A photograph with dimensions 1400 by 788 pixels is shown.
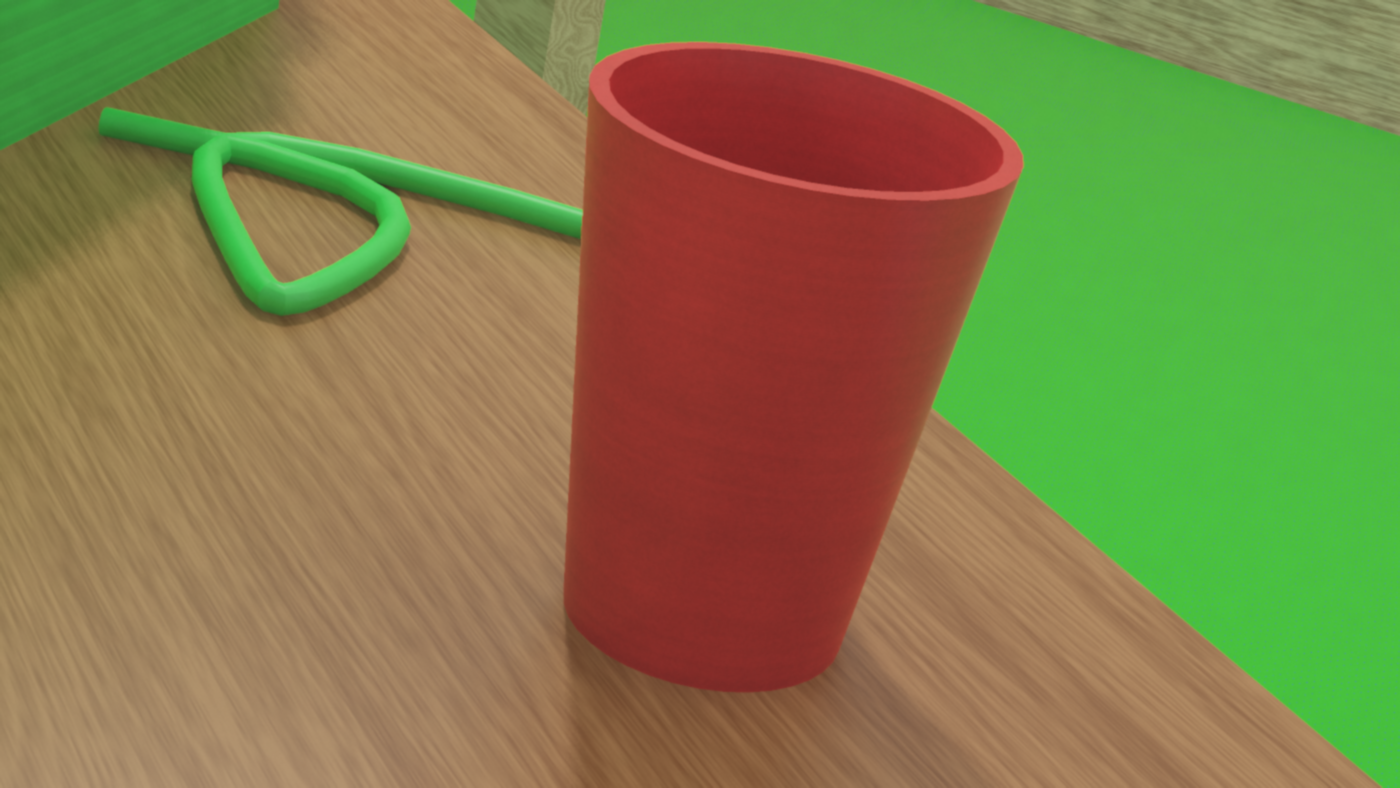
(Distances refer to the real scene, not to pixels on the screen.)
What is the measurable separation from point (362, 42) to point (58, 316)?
0.204 m

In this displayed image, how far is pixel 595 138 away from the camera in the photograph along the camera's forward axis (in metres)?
0.355

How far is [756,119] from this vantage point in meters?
0.395

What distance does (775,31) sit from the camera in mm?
3587

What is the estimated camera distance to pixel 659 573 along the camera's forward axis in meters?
0.371

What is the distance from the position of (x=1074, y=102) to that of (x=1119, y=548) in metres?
1.432

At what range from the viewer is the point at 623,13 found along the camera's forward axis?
138.86 inches

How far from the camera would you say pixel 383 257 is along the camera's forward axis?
50.2 cm

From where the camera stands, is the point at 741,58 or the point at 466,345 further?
the point at 466,345

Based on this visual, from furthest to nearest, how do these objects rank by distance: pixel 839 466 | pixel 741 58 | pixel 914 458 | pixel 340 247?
pixel 340 247
pixel 914 458
pixel 741 58
pixel 839 466

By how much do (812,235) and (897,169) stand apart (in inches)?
2.26

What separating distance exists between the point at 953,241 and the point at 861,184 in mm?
50

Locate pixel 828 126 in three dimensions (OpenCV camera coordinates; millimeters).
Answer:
(21, -43, 395)

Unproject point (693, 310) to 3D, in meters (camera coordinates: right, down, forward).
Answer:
(-0.001, -0.012, 0.348)

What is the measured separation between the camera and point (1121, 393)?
256.6 centimetres

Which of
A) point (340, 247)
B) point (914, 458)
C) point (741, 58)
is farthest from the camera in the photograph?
point (340, 247)

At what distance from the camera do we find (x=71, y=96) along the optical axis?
555 millimetres

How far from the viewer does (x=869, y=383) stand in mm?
354

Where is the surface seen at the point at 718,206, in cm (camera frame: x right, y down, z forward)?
(0.3, -2.6, 33.9)

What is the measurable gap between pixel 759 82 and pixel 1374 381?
245.8cm

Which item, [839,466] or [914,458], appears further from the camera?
[914,458]

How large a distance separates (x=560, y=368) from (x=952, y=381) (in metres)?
2.054
